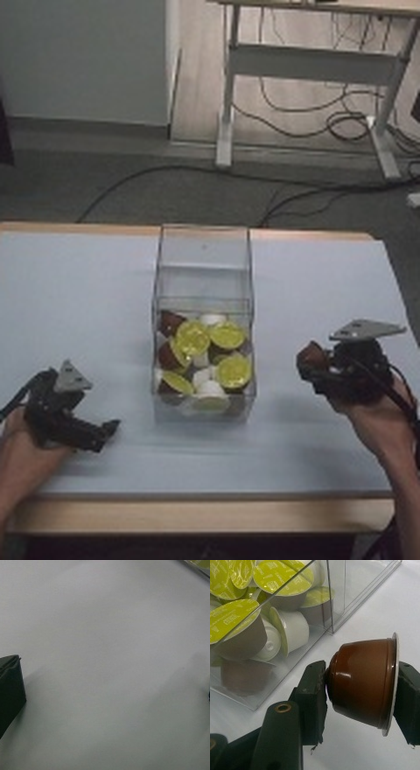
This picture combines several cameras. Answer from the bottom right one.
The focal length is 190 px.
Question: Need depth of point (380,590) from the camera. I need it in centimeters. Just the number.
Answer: 27.2

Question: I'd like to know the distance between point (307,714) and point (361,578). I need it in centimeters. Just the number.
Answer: 23.9

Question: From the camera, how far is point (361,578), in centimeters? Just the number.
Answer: 25.5

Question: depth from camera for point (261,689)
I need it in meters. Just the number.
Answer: 0.195

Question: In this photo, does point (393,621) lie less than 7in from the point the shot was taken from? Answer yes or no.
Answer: No.

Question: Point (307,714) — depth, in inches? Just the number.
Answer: 2.8

